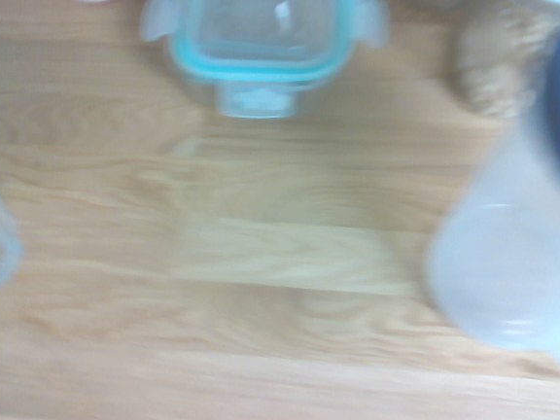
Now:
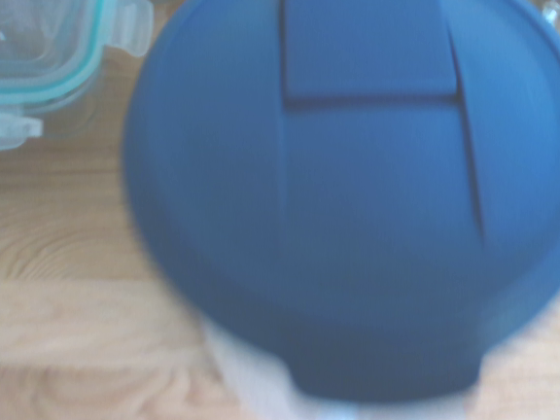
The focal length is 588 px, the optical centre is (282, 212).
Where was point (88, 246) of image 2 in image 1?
[319, 198]
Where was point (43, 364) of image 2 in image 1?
[293, 284]
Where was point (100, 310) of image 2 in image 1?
[333, 248]
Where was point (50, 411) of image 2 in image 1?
[301, 320]
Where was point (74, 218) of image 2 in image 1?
[306, 175]
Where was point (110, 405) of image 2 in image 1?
[347, 320]
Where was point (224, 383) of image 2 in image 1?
[434, 312]
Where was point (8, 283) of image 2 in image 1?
[260, 221]
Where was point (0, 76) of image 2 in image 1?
[274, 58]
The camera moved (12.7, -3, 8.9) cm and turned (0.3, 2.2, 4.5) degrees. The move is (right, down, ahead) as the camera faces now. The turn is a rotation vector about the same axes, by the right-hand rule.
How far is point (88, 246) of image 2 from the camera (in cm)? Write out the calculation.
Same point in image 1: (319, 198)
Lens distortion: small
Without the rotation = (319, 198) rotated by (-0.3, -2.2, -4.5) degrees = (295, 199)
Shift in x = 295 − 88 = 207 px
Pixels from centre = 295 − 282 = 13 px
Depth = (focal length × move right − pixels from centre × move ahead) ÷ shift = (588 × 12.7 − 13 × 8.9) ÷ 207 = (7467.6 − 115.7) ÷ 207 = 7351.9 ÷ 207 = 35.5 cm
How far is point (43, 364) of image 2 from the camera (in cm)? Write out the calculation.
Same point in image 1: (293, 284)
Lens distortion: small
Without the rotation = (293, 284) rotated by (-0.3, -2.2, -4.5) degrees = (276, 287)
Shift in x = 276 − 43 = 233 px
Pixels from centre = 276 − 282 = -6 px
Depth = (focal length × move right − pixels from centre × move ahead) ÷ shift = (588 × 12.7 − (-6) × 8.9) ÷ 233 = (7467.6 − (-53.4)) ÷ 233 = 7521 ÷ 233 = 32.3 cm
